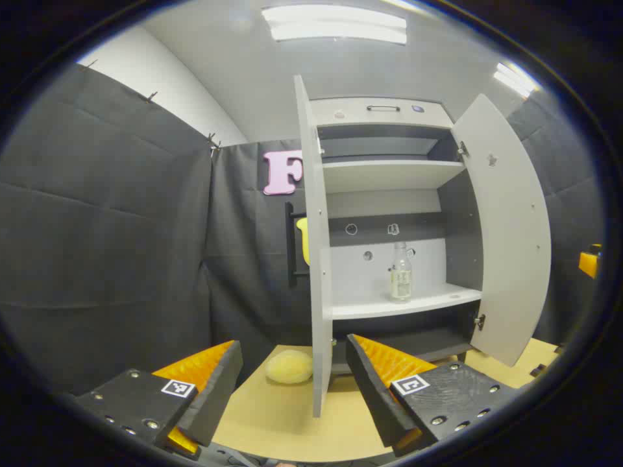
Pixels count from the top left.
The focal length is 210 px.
Prompt: Locate the cabinet and estimate the distance from the camera (m).
Response: <389, 175>, 0.661 m

Prompt: Estimate how far from the lens the point at <215, 320> is. (Unit: m) Just the number.
Response: 0.966

Prompt: does the point at <279, 322> sit closer to the lens than the point at <432, 147> does
(Y/N)
Response: N

